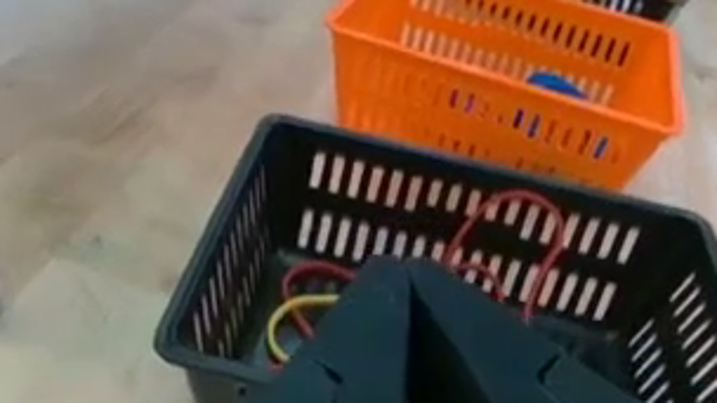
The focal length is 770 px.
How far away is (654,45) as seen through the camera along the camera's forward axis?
15.08 inches

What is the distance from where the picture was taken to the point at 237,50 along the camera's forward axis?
41.2cm

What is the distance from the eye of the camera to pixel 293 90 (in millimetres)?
392

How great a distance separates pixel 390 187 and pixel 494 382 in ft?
0.66

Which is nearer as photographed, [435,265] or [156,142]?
[435,265]

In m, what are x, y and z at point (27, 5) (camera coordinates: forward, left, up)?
(0.411, 0.185, 0.109)

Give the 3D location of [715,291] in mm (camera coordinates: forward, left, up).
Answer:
(241, -110, -27)

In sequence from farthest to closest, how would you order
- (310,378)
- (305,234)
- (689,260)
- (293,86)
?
(293,86) > (305,234) > (689,260) > (310,378)

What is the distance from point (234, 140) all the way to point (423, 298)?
10.60 inches

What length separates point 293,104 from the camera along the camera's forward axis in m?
0.38

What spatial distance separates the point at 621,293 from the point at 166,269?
164mm

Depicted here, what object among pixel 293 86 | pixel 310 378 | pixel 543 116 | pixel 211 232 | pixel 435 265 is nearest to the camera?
pixel 310 378

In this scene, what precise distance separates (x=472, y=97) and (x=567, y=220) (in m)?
0.08

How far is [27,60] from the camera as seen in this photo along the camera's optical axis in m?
0.37

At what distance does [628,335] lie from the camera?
280mm

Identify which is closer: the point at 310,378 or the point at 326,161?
the point at 310,378

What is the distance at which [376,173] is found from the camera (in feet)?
0.91

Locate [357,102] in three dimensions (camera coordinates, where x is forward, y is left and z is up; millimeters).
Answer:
(346, 1, 45)

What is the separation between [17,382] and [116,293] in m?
0.05

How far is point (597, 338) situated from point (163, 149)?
0.633 feet

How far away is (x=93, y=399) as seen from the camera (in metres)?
0.23

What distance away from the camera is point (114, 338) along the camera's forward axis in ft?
0.82

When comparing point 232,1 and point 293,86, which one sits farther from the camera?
point 232,1
